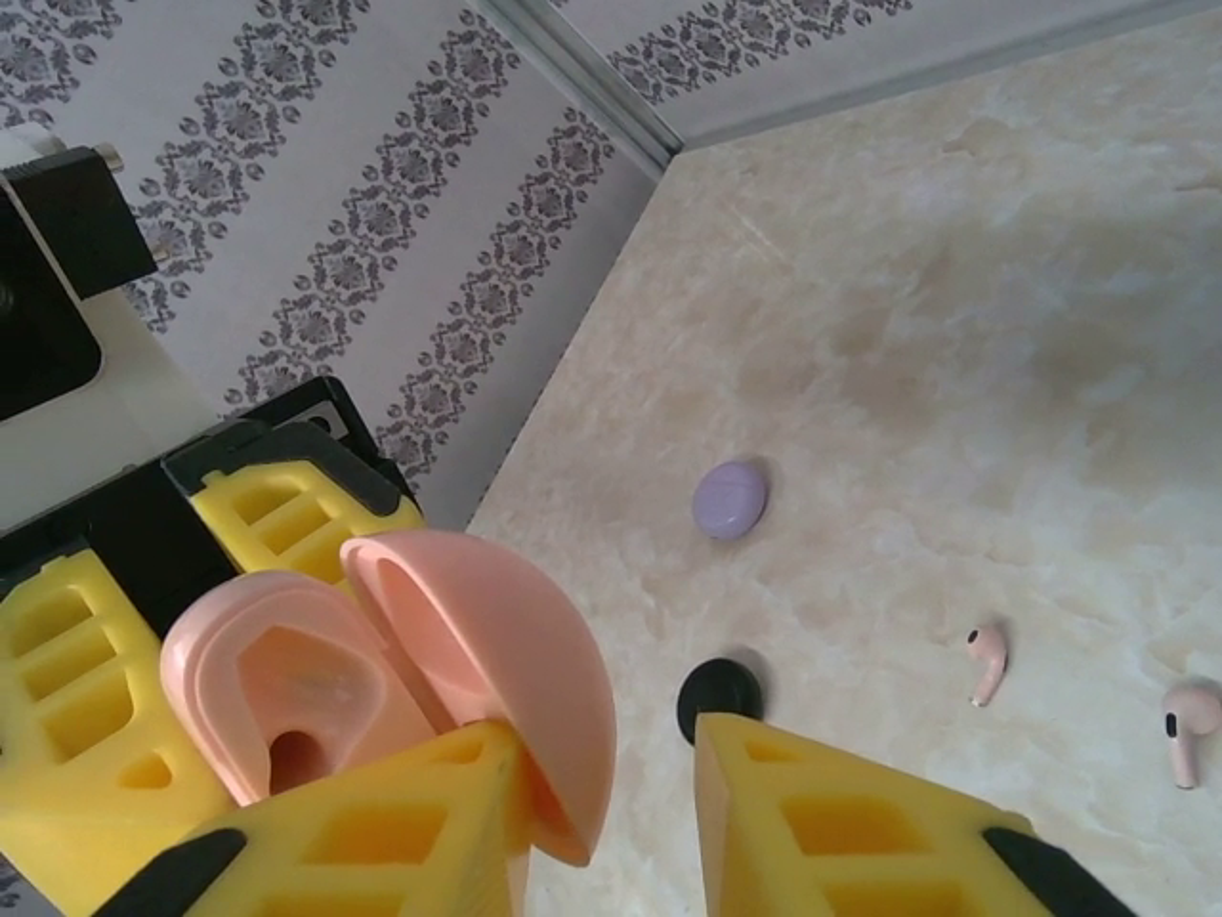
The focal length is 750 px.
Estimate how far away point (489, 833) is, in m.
0.07
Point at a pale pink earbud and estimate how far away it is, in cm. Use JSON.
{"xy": [1190, 705], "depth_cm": 25.1}
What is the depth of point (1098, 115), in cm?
40.2
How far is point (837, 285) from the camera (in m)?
0.50
